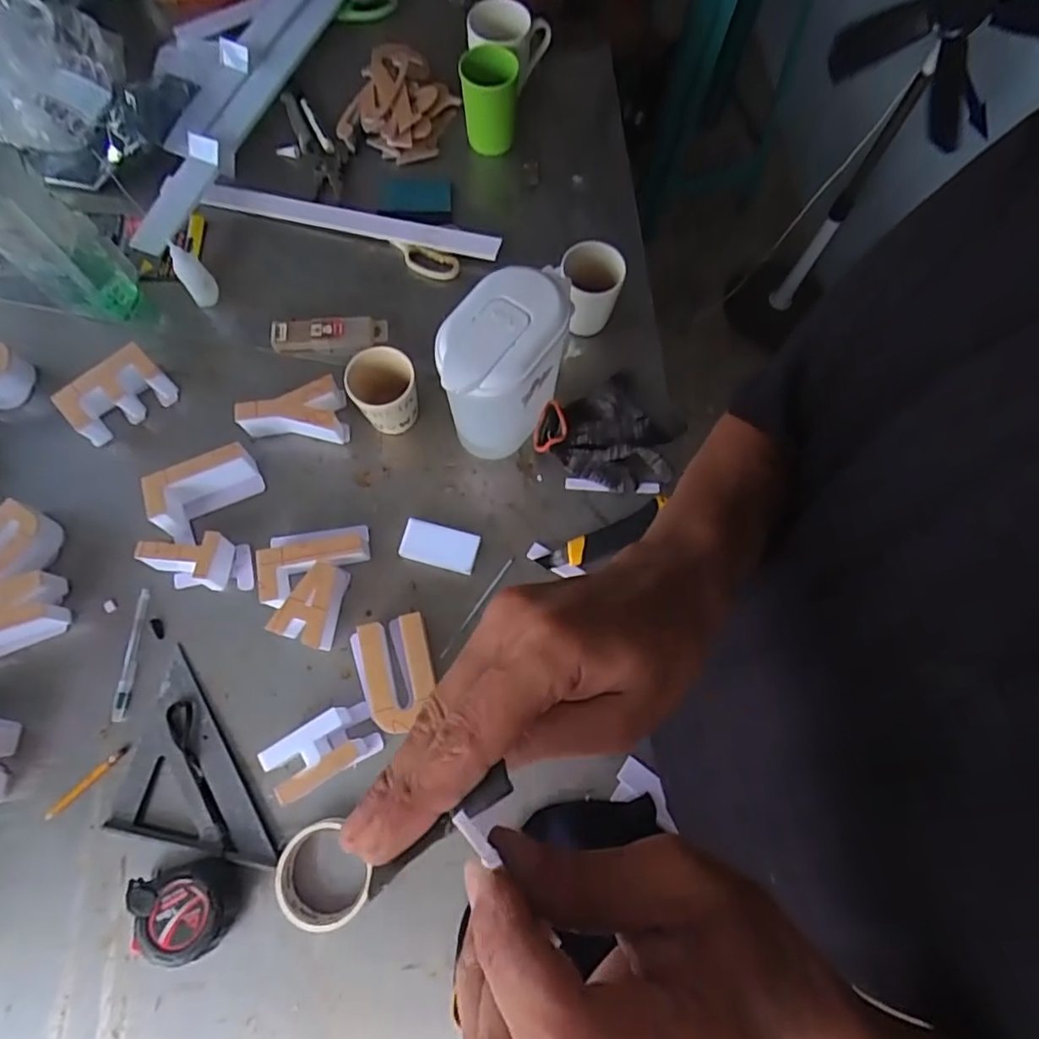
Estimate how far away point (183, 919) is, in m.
0.539
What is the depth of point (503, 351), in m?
0.593
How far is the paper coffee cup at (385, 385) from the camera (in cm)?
68.7
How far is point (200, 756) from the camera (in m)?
0.603
